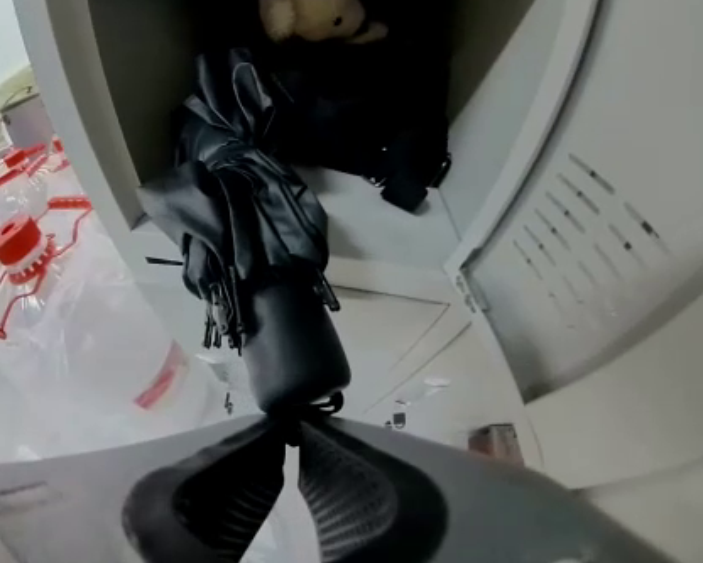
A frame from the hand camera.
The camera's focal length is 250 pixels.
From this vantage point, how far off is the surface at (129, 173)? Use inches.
5 inches
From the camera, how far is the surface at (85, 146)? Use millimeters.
94 millimeters
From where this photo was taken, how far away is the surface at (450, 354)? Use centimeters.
28 centimeters
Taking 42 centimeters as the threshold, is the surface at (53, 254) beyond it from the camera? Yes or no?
no
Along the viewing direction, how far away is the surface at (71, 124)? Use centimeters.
8 centimeters
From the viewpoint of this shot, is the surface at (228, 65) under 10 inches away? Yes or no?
yes
